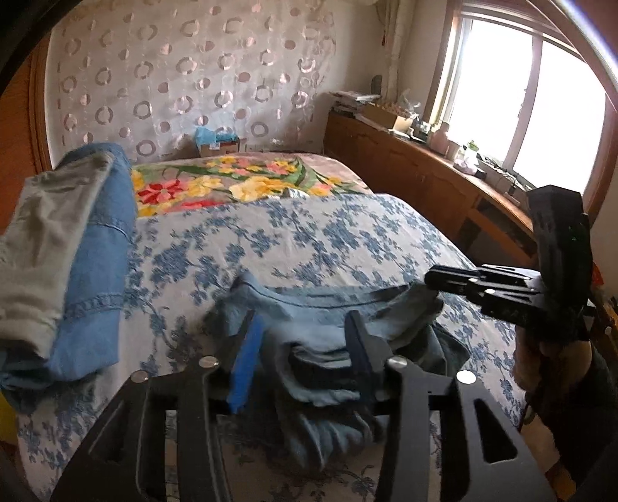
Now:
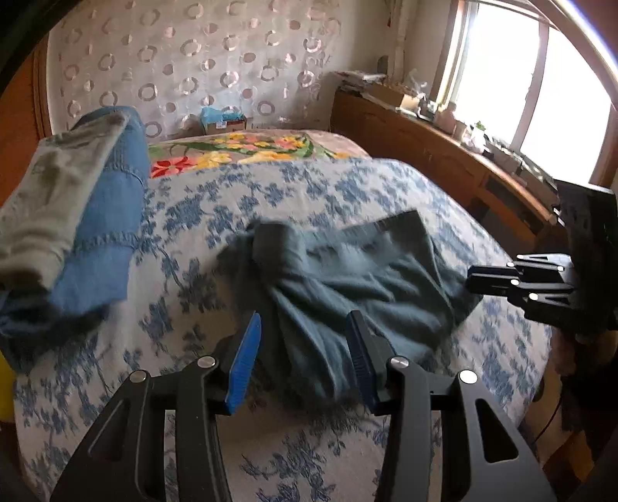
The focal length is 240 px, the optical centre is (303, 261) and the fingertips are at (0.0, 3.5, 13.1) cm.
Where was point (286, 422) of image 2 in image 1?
[271, 477]
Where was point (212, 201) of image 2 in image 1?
[198, 250]
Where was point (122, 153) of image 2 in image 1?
[105, 203]
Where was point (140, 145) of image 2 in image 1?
[125, 188]
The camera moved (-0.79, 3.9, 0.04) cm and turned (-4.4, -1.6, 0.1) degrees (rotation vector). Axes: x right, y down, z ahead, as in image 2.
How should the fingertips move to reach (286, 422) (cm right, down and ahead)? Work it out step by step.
Match in image 1: (271, 477)
Lens distortion: too large to triangulate
Depth by eye ≈ 13.1 cm
Right of the camera ≈ -1.1 cm
Down from the camera ≈ 10.5 cm
Offset = (right, down, depth) - fingertips = (-1.1, 10.5, 13.1) - (0.0, 3.5, 13.1) = (-1.1, 7.0, 0.0) cm
Is that point where the fingertips would close? no
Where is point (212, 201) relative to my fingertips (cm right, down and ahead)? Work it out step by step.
Match in image 1: (198, 250)
Lens distortion: too large to triangulate
Depth by eye ≈ 27.0 cm
Right of the camera ≈ -11.0 cm
Down from the camera ≈ -7.3 cm
Offset = (right, down, depth) - fingertips = (-11.0, -7.3, 27.0) - (0.0, 3.5, 13.1) = (-11.0, -10.8, 13.9) cm
Is that point where the fingertips would close? no
